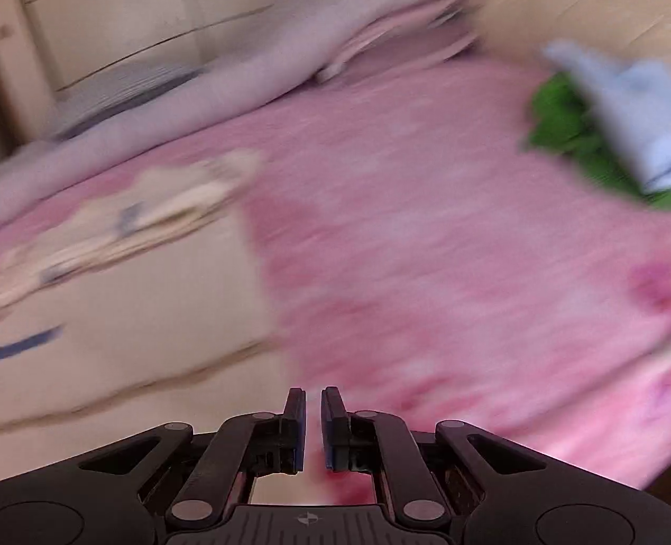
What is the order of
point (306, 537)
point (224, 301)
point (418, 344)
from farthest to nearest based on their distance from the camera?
point (224, 301), point (418, 344), point (306, 537)

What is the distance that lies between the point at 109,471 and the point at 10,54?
2077 mm

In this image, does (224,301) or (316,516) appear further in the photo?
(224,301)

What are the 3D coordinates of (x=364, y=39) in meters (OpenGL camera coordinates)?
(0.069, 0.491, -0.735)

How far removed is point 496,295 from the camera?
25.8 centimetres

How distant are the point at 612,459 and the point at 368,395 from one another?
0.478ft

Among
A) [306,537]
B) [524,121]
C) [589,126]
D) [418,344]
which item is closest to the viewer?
[306,537]

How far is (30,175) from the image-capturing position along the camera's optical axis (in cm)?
66.7

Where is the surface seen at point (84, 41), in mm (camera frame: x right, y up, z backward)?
(-1107, 1111, -1342)

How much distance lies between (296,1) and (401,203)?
827 millimetres

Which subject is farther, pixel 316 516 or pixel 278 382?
pixel 278 382

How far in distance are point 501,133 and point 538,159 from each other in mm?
97

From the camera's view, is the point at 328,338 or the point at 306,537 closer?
the point at 306,537

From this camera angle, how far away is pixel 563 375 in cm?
19.6

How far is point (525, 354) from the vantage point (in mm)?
214

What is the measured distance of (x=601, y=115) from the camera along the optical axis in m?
0.337

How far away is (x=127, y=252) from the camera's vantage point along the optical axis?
15.58 inches

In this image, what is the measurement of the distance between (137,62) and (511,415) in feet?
3.442

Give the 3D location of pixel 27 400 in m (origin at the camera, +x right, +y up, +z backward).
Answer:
(-0.256, -0.101, -0.247)

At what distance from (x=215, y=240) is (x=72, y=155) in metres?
0.577

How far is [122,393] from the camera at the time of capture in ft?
0.779

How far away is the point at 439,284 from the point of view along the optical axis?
0.277 metres

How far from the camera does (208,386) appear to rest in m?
0.229
